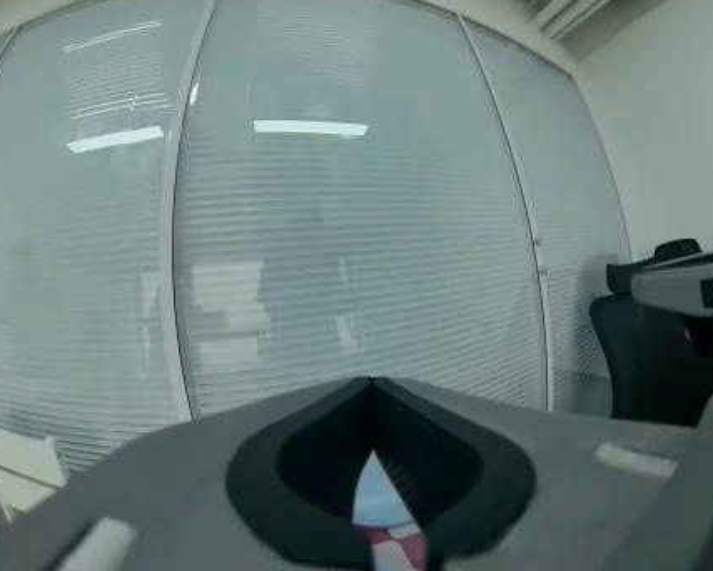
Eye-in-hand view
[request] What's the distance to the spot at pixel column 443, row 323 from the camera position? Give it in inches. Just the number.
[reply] 25.3
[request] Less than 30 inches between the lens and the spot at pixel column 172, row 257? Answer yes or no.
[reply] yes
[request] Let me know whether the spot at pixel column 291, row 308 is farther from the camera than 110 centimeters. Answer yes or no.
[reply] no
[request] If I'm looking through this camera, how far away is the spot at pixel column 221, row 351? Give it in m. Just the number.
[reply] 0.500
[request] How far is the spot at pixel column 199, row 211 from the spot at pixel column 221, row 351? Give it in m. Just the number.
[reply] 0.306
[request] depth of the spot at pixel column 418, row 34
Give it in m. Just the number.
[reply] 0.668
